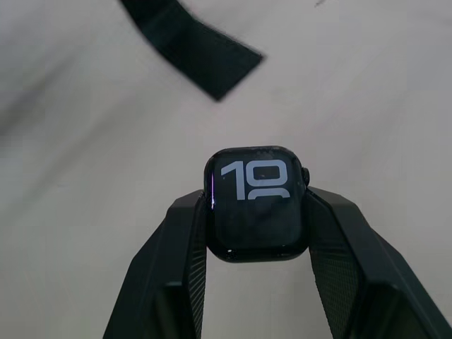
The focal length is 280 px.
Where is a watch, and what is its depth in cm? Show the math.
Pixel: (257, 204)
Edge pixels: (256, 147), (256, 261)
Size in the image = 261 - 147 = 114 px
Physical size ≈ 3.9 cm
Depth = focal length × physical size / size in the image = 280 × 3.9 / 114 = 9.6 cm
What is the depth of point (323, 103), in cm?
19.7
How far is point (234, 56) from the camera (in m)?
0.24
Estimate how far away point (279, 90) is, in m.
0.21
